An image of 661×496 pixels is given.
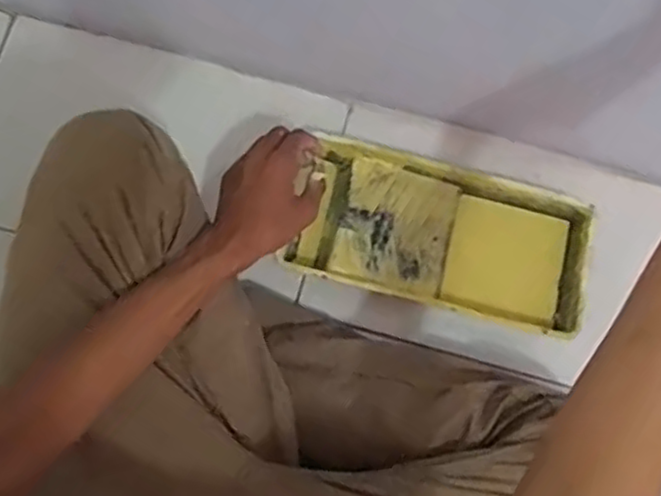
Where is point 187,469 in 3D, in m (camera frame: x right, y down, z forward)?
(-0.128, 0.198, 0.647)

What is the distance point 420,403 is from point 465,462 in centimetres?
6.7

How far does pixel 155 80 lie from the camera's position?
0.86 metres

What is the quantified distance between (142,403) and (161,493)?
8.1cm

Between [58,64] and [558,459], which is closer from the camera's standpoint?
[558,459]

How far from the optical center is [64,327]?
591 mm

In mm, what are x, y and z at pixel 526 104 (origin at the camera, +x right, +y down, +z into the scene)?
(202, -148, 756)

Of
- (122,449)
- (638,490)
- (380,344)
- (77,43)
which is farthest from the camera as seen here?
(77,43)

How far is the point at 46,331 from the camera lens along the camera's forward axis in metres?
0.59

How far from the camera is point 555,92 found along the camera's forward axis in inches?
28.73

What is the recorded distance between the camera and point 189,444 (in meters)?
0.65

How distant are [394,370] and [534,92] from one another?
1.026 feet

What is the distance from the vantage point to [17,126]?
2.743ft

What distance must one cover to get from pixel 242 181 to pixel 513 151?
0.36 m

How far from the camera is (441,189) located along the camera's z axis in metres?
0.82

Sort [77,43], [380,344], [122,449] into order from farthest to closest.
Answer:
1. [77,43]
2. [380,344]
3. [122,449]

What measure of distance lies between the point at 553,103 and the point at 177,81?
0.43 meters

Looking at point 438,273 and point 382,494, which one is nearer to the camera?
point 382,494

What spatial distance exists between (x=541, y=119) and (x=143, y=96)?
18.04 inches

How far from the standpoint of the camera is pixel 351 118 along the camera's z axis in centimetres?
86.2

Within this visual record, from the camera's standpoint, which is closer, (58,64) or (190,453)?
(190,453)

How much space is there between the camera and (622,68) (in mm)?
659

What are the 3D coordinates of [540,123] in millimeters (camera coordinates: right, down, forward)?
(220, -131, 770)
